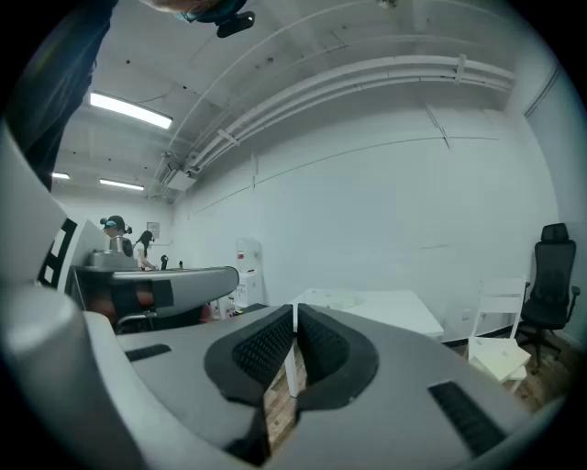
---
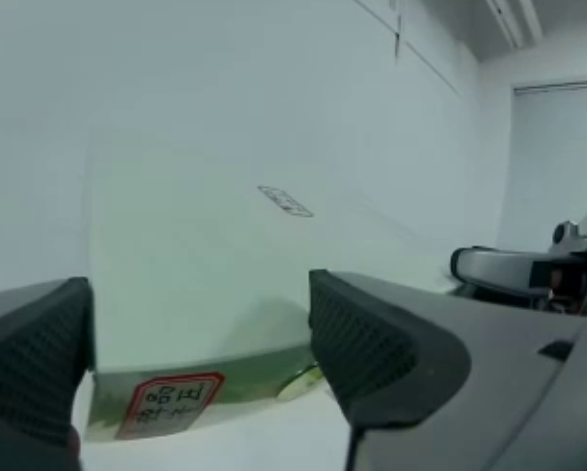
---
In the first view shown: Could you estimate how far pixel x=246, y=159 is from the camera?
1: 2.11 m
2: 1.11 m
1
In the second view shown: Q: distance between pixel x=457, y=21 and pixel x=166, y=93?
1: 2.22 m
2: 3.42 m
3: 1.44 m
1
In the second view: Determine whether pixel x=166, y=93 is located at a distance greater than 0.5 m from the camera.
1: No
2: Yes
2
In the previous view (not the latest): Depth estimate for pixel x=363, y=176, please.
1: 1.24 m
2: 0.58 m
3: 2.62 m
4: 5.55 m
1
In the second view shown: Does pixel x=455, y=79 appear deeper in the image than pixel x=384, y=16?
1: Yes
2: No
1
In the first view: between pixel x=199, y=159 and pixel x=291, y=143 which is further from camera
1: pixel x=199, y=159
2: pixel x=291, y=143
1
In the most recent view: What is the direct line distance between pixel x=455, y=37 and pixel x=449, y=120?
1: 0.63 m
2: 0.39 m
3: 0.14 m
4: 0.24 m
1
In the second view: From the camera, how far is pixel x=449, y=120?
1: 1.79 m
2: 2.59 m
1
